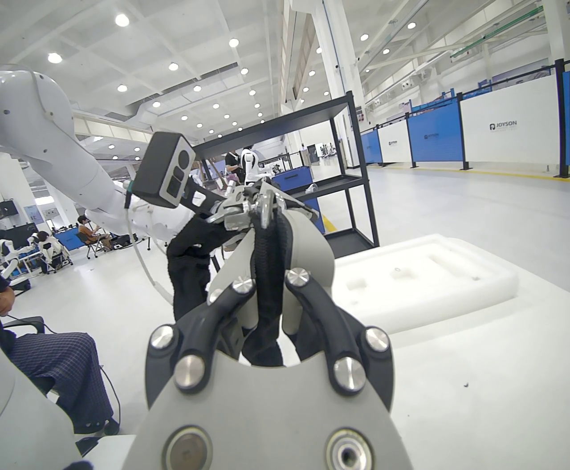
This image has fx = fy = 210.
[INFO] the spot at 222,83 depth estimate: 5.57 meters.
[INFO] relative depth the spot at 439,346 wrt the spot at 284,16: -3.39 meters.
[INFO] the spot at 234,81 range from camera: 5.64 meters.
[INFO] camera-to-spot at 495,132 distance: 2.51 meters.
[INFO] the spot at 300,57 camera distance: 4.95 meters.
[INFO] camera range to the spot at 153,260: 3.11 meters.
